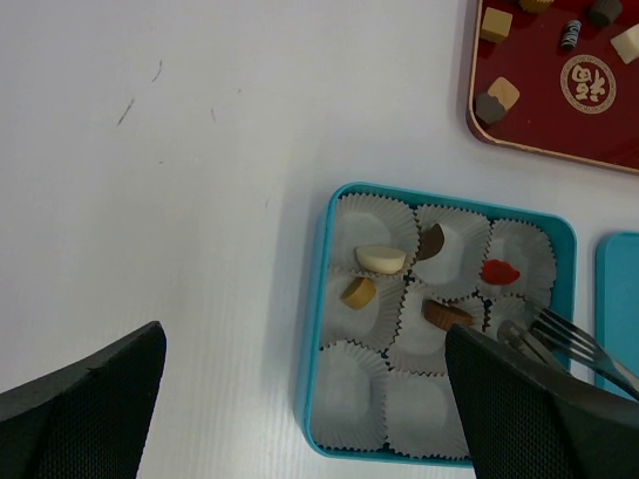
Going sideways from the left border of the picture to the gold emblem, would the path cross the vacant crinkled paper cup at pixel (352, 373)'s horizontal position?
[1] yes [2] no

[1] yes

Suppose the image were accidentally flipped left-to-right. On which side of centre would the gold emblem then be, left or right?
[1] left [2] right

[1] left

